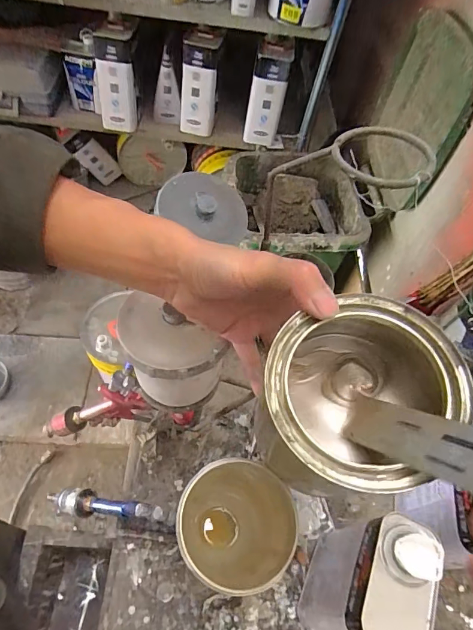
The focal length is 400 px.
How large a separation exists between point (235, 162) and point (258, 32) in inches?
14.12

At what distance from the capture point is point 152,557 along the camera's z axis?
1.629ft

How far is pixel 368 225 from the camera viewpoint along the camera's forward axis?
3.878 feet

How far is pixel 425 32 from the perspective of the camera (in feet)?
3.224

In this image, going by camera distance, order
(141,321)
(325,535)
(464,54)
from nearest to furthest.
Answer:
(141,321) → (325,535) → (464,54)

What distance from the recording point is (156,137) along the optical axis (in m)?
1.437

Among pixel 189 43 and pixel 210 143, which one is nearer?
pixel 189 43

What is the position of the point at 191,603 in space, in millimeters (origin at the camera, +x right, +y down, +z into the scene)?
(-55, 349, 467)

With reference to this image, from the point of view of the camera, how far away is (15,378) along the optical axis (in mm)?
1451

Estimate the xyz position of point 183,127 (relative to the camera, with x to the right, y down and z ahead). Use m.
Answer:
(-0.184, -0.623, 1.378)

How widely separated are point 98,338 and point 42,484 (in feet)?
1.928

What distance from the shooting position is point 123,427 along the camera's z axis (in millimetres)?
1348

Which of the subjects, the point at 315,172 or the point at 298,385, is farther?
the point at 315,172

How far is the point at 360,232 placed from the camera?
1.195 metres

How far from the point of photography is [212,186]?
18.23 inches

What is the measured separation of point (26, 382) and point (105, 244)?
1.388 m

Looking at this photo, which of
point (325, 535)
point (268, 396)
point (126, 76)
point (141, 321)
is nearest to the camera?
point (268, 396)

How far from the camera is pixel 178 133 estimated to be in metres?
1.389

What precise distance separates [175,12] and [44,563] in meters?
1.283

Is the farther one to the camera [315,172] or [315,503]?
[315,172]

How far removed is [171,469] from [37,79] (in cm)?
128.9

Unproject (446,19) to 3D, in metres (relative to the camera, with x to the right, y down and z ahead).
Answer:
(0.468, -0.661, 0.963)

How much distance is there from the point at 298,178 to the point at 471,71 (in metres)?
0.525
